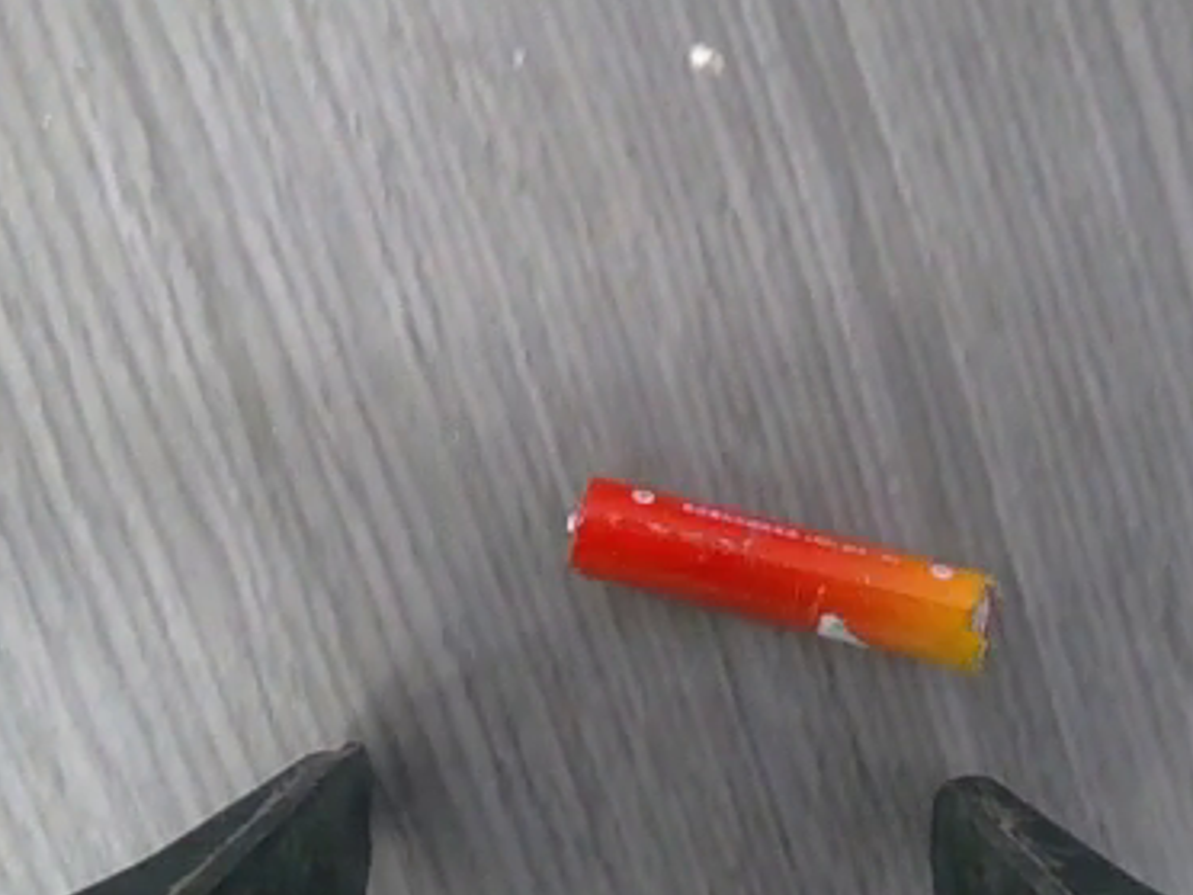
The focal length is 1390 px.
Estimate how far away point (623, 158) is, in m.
0.14
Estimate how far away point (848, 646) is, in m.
0.15
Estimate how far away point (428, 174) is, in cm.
14.2
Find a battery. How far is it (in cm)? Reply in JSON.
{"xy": [780, 575], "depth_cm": 14.4}
